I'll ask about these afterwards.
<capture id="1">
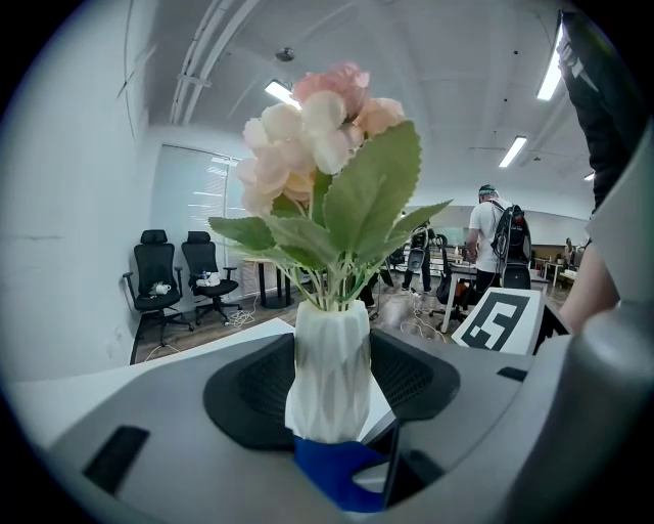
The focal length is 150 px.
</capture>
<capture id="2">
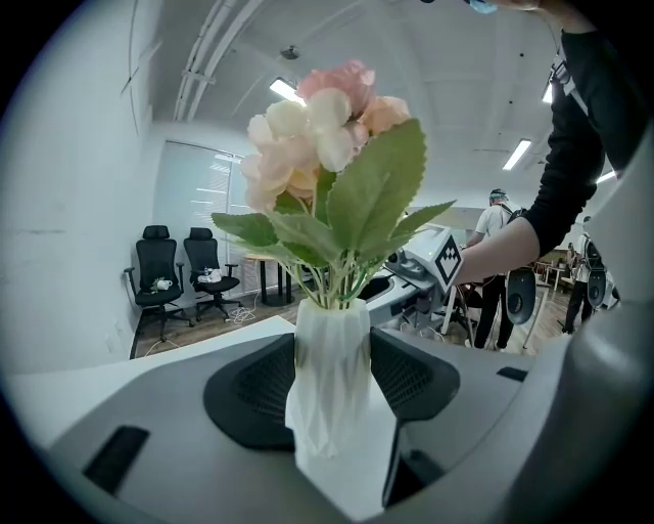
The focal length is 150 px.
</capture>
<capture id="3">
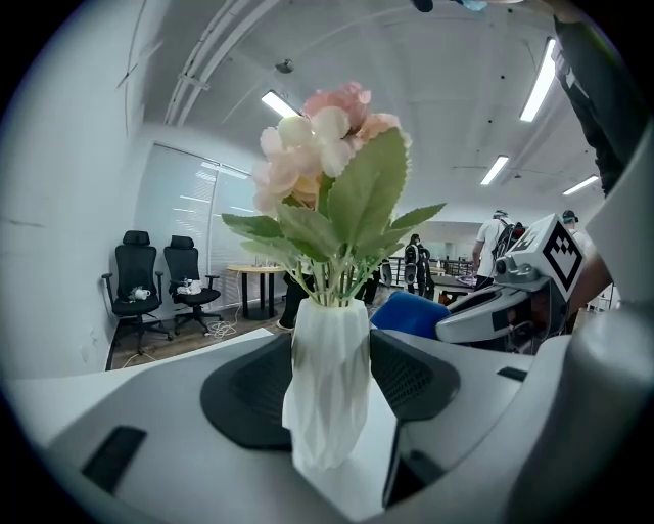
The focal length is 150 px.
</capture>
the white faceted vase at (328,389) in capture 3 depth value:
8 cm
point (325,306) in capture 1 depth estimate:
10 cm
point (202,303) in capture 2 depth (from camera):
180 cm
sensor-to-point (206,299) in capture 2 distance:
185 cm
